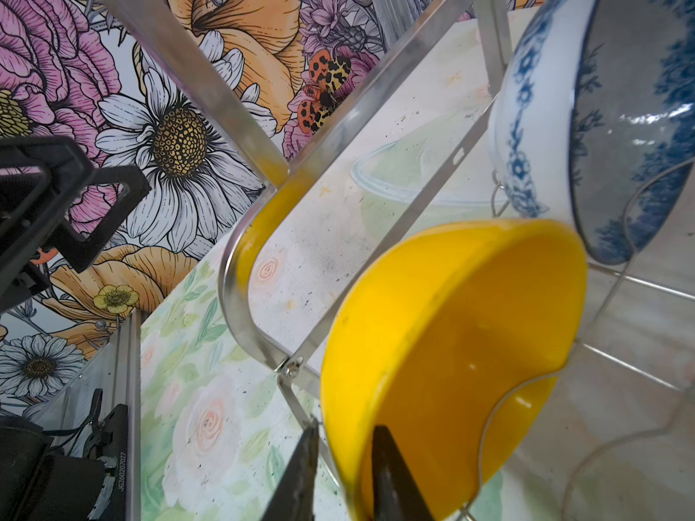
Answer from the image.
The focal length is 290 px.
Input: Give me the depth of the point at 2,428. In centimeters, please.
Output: I'd estimate 24.1cm.
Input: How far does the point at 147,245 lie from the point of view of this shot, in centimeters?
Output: It's about 52.4cm away.
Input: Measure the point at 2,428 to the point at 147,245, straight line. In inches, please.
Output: Looks like 13.0in.
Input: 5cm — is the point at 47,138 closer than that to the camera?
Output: no
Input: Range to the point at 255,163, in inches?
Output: I'd say 4.9in.
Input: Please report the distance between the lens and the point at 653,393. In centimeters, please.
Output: The depth is 14.4cm.
